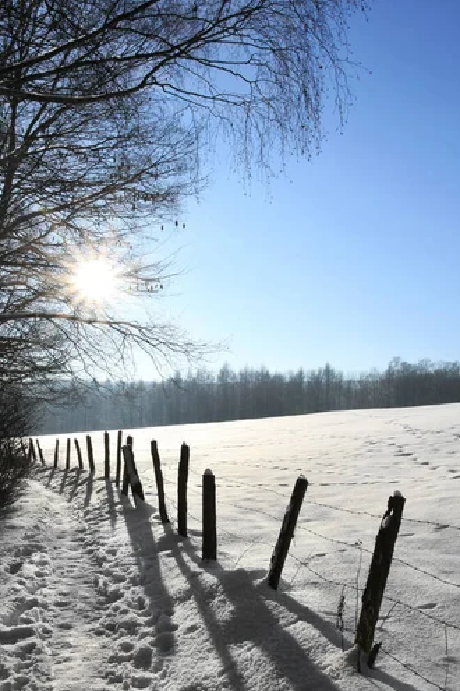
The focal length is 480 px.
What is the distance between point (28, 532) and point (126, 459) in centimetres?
248

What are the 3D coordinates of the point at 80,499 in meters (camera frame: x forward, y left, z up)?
(10.36, 3.26, -3.35)

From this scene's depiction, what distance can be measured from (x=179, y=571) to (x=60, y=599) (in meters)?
1.21

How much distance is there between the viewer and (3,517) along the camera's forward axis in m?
8.22

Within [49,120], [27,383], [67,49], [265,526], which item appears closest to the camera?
[67,49]

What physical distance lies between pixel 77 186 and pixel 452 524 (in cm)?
583

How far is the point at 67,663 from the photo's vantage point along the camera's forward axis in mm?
3563

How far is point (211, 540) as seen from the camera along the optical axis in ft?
16.7

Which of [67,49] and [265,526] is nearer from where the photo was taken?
[67,49]

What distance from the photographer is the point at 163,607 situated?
4378mm

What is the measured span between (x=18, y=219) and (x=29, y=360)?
2.53 m

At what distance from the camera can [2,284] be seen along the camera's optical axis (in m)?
6.49

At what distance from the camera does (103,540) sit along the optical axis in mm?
6771

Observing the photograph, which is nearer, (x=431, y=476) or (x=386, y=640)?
(x=386, y=640)

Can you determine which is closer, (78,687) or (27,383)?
(78,687)

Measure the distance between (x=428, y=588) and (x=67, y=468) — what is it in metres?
13.0

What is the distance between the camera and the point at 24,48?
271cm

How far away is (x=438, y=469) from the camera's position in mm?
9966

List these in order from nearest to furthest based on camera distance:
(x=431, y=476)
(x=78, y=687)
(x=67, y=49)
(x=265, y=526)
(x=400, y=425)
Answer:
(x=67, y=49), (x=78, y=687), (x=265, y=526), (x=431, y=476), (x=400, y=425)

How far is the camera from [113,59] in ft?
8.38

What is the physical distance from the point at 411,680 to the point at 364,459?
10.00 metres

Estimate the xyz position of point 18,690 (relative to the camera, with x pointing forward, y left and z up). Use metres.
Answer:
(3.22, 1.46, -2.38)

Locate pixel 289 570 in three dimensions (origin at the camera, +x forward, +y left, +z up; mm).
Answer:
(4657, -586, -2224)
